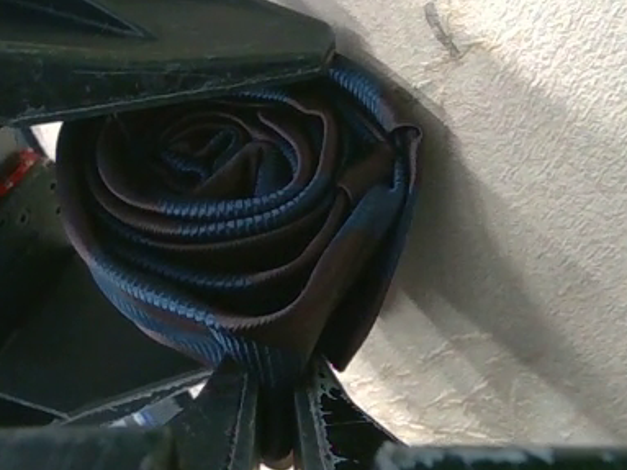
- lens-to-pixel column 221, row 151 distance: 5.6 inches
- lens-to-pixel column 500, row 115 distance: 5.0 inches
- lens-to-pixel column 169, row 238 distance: 5.2 inches
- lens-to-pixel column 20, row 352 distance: 7.9 inches
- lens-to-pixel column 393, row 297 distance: 6.9 inches
